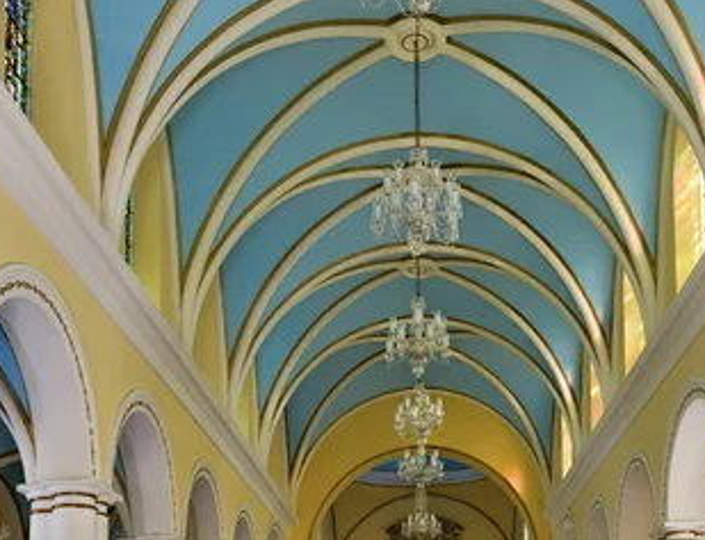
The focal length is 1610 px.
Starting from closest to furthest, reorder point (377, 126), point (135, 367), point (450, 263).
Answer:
1. point (135, 367)
2. point (377, 126)
3. point (450, 263)

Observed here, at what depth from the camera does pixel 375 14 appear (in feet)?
61.1

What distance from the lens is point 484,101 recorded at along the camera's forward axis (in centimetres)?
2078

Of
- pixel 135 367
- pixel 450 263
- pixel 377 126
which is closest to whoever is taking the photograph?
pixel 135 367

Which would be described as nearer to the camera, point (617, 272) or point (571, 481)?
point (617, 272)

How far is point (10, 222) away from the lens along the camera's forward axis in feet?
41.8

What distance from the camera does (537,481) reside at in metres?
37.1

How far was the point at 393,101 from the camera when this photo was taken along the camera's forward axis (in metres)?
21.0

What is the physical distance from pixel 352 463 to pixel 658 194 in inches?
772

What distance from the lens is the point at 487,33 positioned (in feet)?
62.5

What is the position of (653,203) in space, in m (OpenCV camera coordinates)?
(3.78, -0.83, 20.05)

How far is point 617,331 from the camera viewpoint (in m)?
24.0

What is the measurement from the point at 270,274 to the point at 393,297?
5.66 meters

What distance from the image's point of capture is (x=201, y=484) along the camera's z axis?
23.1m

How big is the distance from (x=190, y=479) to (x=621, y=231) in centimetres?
651

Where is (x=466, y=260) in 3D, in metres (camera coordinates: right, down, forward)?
(1.94, -0.16, 27.24)

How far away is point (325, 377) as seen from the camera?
33.8m

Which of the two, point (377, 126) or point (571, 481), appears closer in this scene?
point (377, 126)

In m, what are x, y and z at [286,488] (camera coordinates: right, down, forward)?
(-1.42, 4.72, 34.88)

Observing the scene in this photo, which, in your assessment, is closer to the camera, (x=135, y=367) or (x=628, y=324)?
(x=135, y=367)

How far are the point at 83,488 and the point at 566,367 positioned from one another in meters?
15.1

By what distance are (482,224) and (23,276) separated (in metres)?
13.4

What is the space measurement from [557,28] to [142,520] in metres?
7.69
